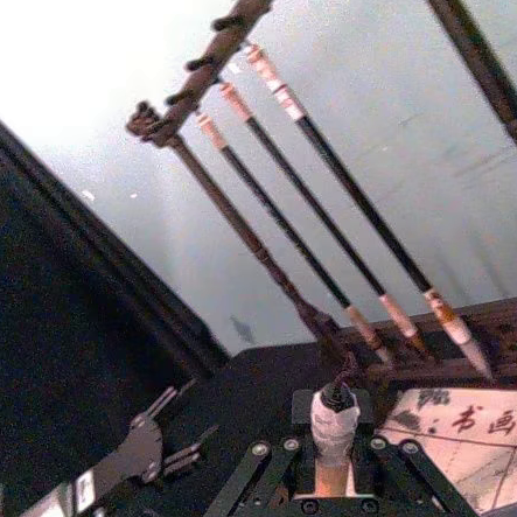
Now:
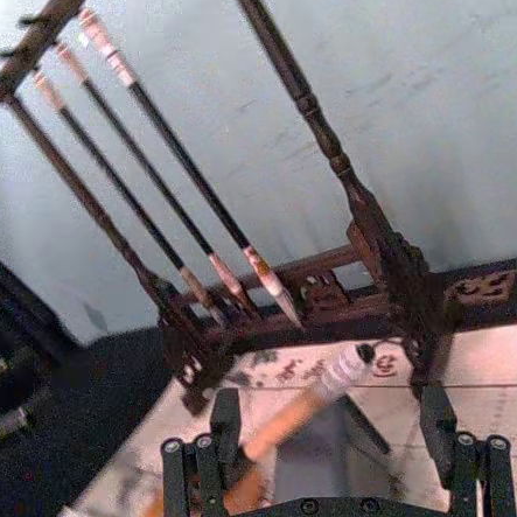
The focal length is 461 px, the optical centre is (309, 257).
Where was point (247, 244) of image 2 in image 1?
[429, 287]
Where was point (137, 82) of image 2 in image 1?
[305, 115]
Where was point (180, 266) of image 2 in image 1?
[346, 305]
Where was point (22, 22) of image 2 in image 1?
[188, 67]
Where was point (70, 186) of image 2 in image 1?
[231, 221]
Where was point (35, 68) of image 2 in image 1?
[196, 108]
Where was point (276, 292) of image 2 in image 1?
[461, 339]
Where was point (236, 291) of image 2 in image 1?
[411, 334]
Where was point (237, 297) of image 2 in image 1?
[411, 339]
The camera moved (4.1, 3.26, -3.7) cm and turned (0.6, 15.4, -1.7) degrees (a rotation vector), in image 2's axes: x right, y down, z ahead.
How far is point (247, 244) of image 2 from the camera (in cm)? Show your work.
In image 1: (429, 287)
Lens distortion: small
Without the rotation = (429, 287) rotated by (-0.6, -15.4, 1.7) degrees = (302, 292)
Disparity in x = 302 - 247 = 55 px
Pixels from centre = 302 - 309 = -7 px
Depth = (focal length * move right - pixels from centre * move ahead) / disparity = (461 * 4.1 - (-7) * (-3.7)) / 55 = (1890.1 - 25.9) / 55 = 1864.2 / 55 = 33.9 cm
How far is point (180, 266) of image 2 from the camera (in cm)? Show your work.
In image 1: (346, 305)
Lens distortion: small
Without the rotation = (346, 305) rotated by (-0.6, -15.4, 1.7) degrees = (219, 310)
Disparity in y = 310 - 266 = 44 px
Pixels from centre = 310 - 257 = 53 px
Depth = (focal length * move down - pixels from centre * move ahead) / disparity = (461 * 3.26 - 53 * (-3.7)) / 44 = (1502.86 - (-196.1)) / 44 = 1698.96 / 44 = 38.6 cm
